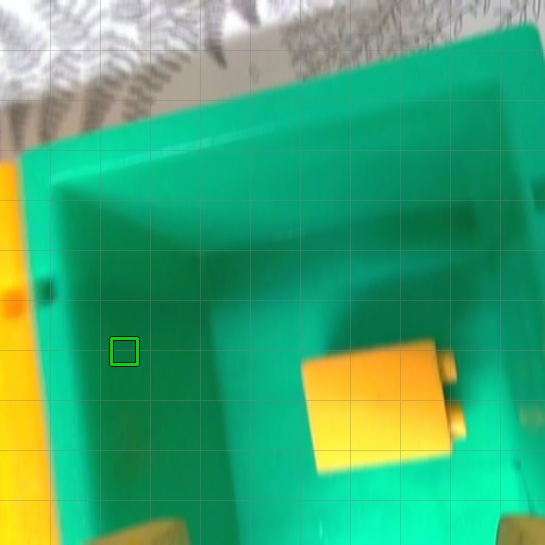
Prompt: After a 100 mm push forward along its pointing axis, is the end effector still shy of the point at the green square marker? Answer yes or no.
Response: No

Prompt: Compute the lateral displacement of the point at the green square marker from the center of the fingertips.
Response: Left 54 mm

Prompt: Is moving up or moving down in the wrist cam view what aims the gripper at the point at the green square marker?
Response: Up

